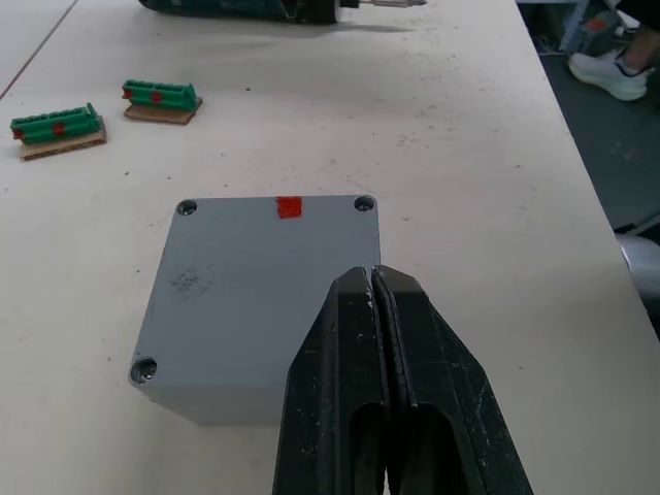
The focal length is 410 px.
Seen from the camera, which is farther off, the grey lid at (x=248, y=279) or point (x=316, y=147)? point (x=316, y=147)
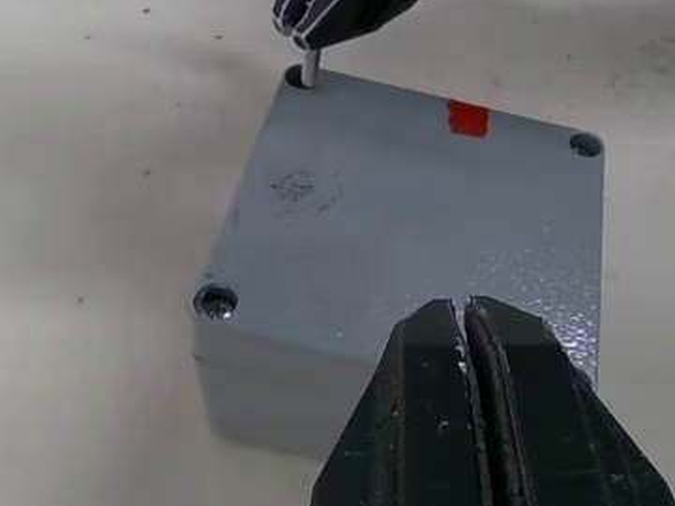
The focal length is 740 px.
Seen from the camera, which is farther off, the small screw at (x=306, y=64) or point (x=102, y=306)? point (x=102, y=306)
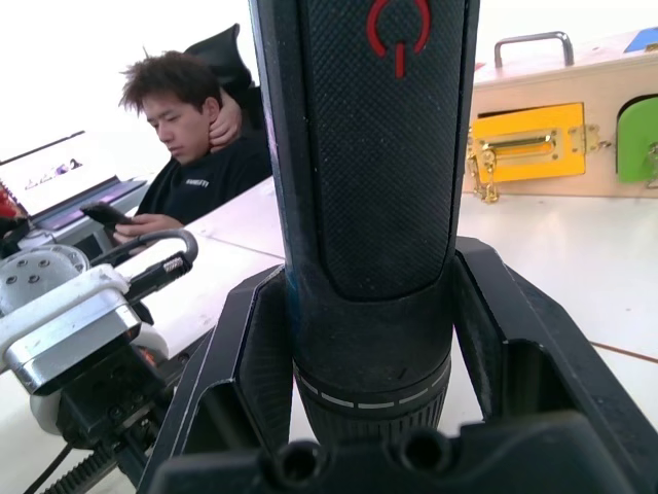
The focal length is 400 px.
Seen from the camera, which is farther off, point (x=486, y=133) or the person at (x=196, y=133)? the person at (x=196, y=133)
